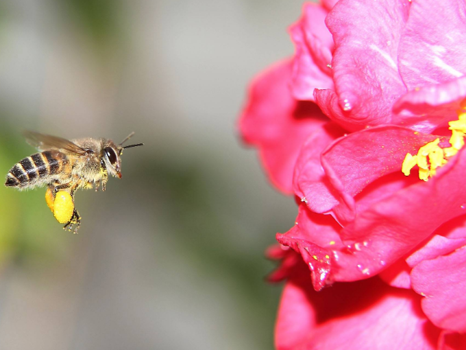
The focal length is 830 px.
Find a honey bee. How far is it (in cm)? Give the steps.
Location: (66, 169)
Edges: (5, 184), (142, 145)
Apparent size = sqrt((142 - 5)^2 + (184 - 145)^2) = 142 px
Real size ≈ 1.4 cm
Depth = focal length * real size / apparent size = 830 * 1.4 / 142 = 8.2 cm
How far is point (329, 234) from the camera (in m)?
0.061
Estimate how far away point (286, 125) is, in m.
0.078
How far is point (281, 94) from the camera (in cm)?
8.0
